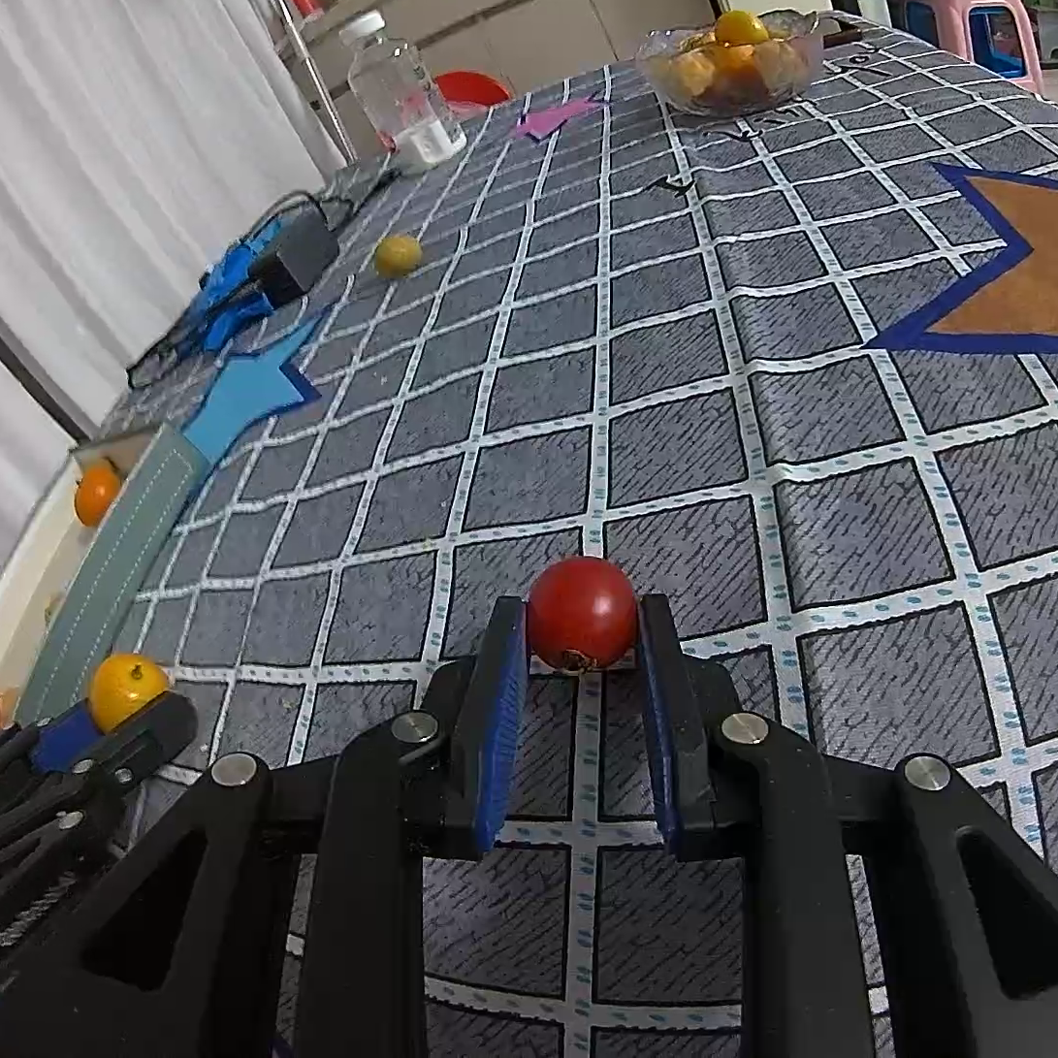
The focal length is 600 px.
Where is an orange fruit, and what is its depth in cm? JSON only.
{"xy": [128, 684], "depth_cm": 14.5}
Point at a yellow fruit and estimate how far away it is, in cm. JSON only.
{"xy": [736, 26], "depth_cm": 30.3}
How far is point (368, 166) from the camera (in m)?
0.600
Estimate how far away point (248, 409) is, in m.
0.291
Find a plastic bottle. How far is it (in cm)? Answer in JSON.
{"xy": [386, 75], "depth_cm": 41.8}
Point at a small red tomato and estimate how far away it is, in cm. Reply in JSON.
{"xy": [580, 613], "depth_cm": 10.9}
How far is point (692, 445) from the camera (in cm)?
15.7
